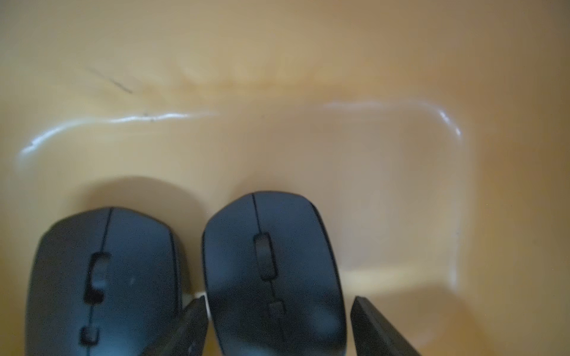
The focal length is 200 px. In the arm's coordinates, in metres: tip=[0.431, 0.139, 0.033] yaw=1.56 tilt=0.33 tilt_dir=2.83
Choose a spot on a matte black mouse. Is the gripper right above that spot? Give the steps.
Matte black mouse: pixel (274, 292)
Spot straight below the gripper: (282, 299)
Gap right in the picture ≈ -0.004 m
Gap up in the picture ≈ 0.012 m
Picture right, in the arm's axes = (cos(yaw), sin(yaw)) = (cos(1.56), sin(1.56)) = (0.011, 1.000)
Picture up, in the arm's axes = (-sin(yaw), cos(yaw)) = (-1.000, 0.011)
Move = gap right * picture right + gap up * picture up = -0.004 * (0.011, 1.000) + 0.012 * (-1.000, 0.011) = (-0.012, -0.004) m
Target = tip + move = (0.431, 0.139) + (-0.012, -0.004) = (0.419, 0.135) m
Distance to move = sqrt((-0.012)^2 + (-0.004)^2) = 0.013 m
Lined up (within 0.02 m)? 0.013 < 0.02, so yes
